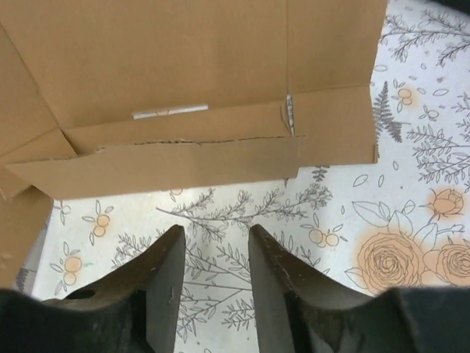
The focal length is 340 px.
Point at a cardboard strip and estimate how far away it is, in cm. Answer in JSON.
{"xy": [128, 169], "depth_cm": 21.6}
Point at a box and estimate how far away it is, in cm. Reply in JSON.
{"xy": [67, 140], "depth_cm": 25.1}
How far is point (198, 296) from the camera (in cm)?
22.1
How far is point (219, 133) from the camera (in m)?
0.235
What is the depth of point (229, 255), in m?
0.226
